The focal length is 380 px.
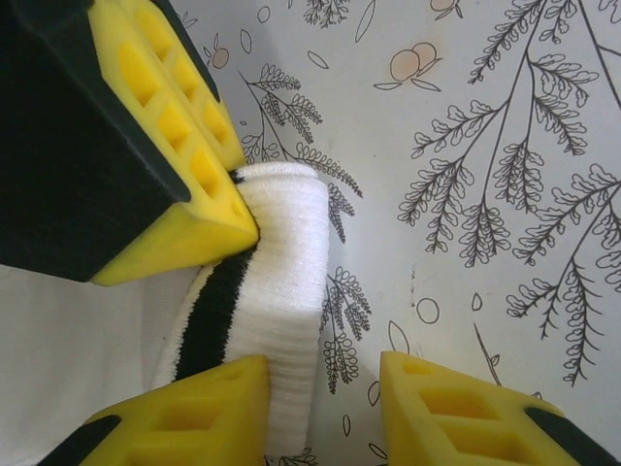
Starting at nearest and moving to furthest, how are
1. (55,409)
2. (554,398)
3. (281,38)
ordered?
(554,398), (281,38), (55,409)

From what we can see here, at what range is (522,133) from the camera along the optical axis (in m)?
0.092

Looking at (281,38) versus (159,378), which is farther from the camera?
(281,38)

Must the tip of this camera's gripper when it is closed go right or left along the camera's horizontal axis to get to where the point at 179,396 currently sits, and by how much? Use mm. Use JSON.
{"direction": "left", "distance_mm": 28}

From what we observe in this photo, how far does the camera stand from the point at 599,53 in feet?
0.285

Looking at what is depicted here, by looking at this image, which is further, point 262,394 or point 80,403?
point 80,403

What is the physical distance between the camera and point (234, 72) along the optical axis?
0.140m

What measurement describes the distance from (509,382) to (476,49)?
0.084 m

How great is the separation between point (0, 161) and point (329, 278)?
7.8 cm

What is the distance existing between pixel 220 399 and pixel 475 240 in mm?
69

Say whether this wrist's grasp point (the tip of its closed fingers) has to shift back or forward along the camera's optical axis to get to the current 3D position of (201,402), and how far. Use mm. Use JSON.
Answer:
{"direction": "back", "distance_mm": 22}

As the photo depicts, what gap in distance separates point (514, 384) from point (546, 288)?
23 millimetres

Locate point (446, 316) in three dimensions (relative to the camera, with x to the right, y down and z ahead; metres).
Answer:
(0.033, 0.021, 0.094)

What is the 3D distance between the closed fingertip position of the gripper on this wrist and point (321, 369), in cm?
1.4

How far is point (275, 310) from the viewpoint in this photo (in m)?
0.097

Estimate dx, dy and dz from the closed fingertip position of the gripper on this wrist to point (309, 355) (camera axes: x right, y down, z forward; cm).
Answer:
(-0.3, -0.2, 0.6)

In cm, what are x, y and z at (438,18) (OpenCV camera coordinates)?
(3.5, -6.1, 10.6)

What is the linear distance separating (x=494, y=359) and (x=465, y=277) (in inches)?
0.79

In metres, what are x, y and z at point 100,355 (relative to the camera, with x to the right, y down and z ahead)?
(-0.085, 0.049, 0.149)

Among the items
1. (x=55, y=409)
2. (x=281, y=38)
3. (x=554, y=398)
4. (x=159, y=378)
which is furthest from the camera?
(x=55, y=409)

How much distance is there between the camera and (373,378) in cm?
10.0

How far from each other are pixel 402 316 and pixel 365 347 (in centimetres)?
1.3

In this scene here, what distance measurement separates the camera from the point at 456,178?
9.8 cm

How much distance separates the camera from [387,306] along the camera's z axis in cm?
10.1

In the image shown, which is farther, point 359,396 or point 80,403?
point 80,403

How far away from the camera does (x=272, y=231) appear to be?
9.9 cm

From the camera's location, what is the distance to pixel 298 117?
0.123 meters
